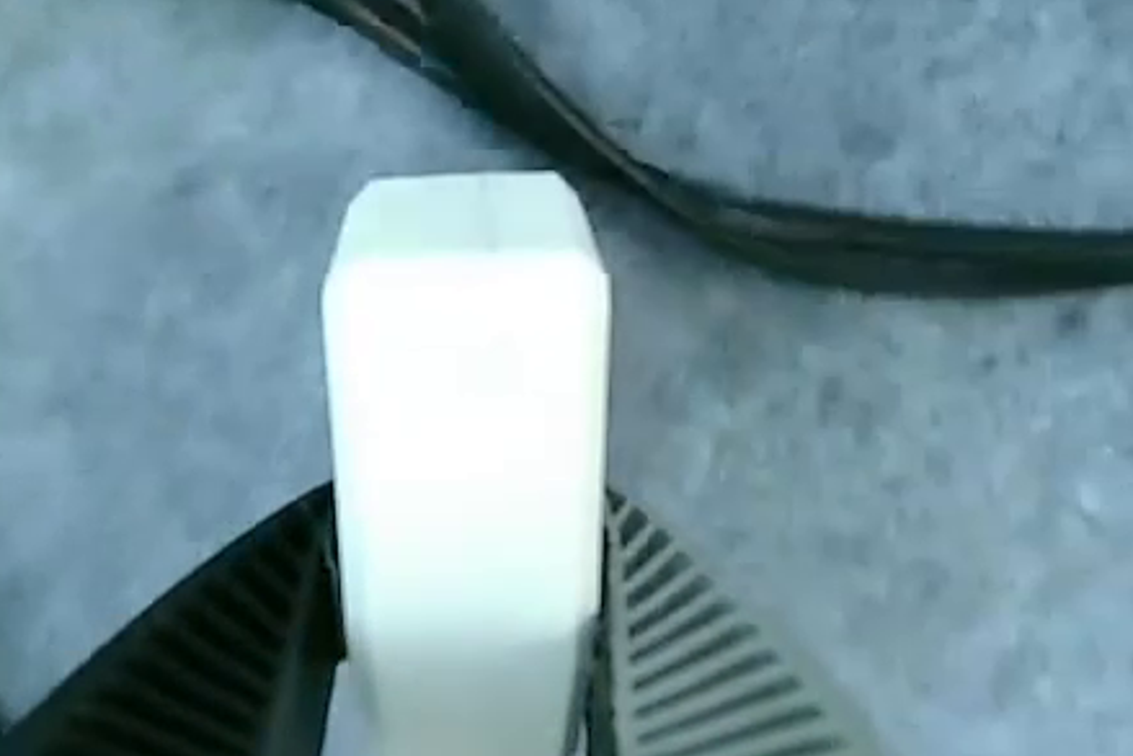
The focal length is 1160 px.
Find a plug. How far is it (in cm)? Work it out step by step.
Location: (465, 290)
Edge pixels: (336, 481), (602, 481)
Span in pixels = 602 - 336 = 266 px
Physical span ≈ 2.3 cm
Distance from the camera = focal length * physical span / span in pixels = 1160 * 2.3 / 266 = 10.0 cm
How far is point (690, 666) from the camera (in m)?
0.10
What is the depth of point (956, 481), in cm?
15.8
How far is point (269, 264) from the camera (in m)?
0.14
